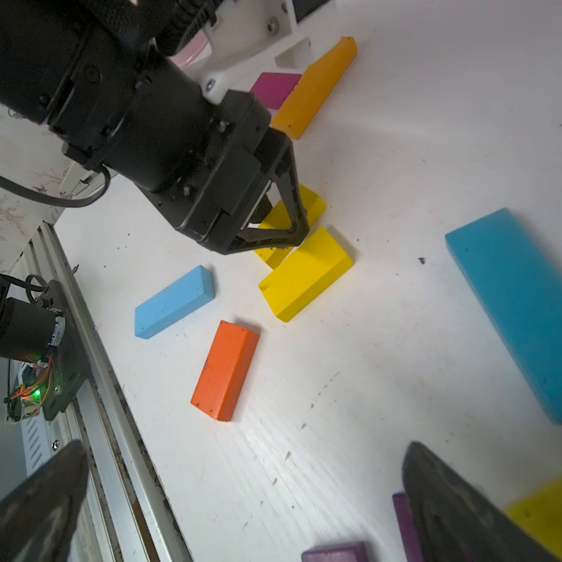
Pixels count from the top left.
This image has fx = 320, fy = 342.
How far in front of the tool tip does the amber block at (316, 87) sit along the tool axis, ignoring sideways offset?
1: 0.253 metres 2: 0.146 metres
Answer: 1
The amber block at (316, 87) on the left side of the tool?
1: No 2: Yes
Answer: 1
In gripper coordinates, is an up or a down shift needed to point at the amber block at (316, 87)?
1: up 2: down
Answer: 1
